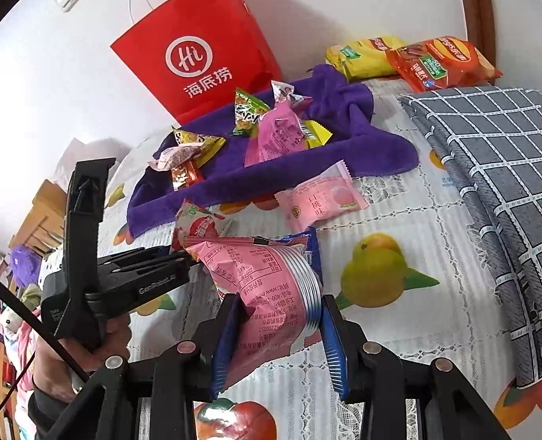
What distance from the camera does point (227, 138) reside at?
391 millimetres

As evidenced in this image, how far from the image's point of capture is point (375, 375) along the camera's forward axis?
5.7 centimetres

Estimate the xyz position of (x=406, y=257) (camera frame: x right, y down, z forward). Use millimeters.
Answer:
(107, 28, 172)

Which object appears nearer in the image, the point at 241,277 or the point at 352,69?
the point at 241,277

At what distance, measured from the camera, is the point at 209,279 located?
0.784 ft

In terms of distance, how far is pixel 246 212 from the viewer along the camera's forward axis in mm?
272

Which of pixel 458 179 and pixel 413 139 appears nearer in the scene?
pixel 458 179

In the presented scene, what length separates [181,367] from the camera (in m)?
0.063

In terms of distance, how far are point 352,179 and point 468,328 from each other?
0.573ft

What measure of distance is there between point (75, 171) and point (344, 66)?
396 mm

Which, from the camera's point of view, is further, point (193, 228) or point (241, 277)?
point (193, 228)

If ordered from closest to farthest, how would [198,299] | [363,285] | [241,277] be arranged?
[241,277] < [363,285] < [198,299]

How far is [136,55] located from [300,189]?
395 mm

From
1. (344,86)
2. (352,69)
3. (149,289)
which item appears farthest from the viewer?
(352,69)

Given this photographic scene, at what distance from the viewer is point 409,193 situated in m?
0.204

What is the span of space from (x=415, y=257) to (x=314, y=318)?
11.5 centimetres

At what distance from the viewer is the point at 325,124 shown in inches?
11.95

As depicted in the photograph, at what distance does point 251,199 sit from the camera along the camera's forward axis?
0.915ft

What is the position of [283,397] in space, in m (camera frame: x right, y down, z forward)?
(0.008, 0.129, 0.146)

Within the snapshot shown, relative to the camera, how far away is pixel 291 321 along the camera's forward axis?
0.099 m

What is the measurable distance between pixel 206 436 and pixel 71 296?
0.507 feet

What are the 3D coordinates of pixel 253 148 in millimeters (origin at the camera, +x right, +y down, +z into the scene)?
(-22, -88, 295)

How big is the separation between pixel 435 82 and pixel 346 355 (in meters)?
0.372
